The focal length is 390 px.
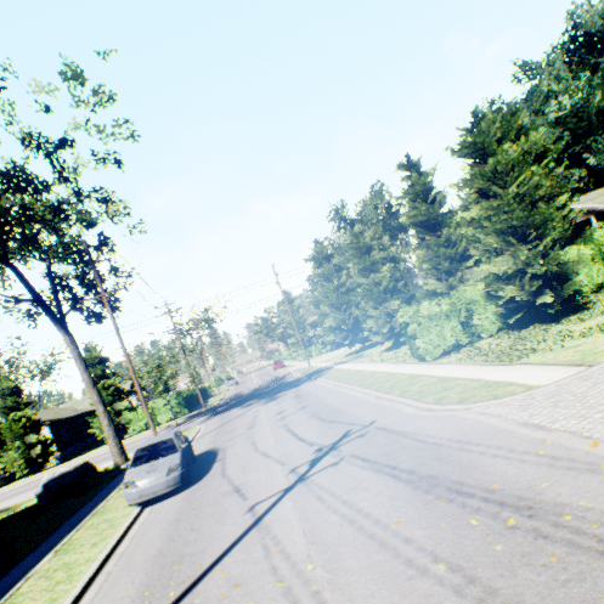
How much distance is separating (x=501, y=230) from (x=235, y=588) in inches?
648

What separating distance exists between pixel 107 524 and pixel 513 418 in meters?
11.4

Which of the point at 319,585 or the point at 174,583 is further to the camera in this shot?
the point at 174,583

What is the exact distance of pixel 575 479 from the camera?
4.98 metres

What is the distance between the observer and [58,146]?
2039cm

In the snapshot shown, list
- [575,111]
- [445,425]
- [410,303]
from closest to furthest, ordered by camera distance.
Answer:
[445,425]
[410,303]
[575,111]

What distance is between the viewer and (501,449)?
6.68 m

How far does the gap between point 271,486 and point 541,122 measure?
235 feet

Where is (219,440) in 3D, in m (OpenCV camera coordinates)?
(-4.00, 6.83, 18.71)

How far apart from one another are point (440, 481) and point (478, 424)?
244 cm

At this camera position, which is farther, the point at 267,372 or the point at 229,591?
the point at 267,372

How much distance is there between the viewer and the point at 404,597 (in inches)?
161

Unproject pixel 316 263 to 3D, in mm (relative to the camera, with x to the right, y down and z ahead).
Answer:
(1557, -3720, 39420)

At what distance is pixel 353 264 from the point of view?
2945 centimetres

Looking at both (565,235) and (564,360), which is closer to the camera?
(564,360)

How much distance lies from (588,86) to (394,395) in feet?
232

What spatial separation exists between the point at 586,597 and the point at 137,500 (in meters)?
11.7

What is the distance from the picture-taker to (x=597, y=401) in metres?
7.01

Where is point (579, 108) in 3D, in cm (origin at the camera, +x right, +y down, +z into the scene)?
(4193, -2887, 5918)

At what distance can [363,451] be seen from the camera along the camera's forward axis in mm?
9313

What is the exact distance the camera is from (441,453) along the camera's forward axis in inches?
293

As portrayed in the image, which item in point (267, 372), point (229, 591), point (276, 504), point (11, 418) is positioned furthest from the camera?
point (267, 372)

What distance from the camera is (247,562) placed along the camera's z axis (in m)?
6.18
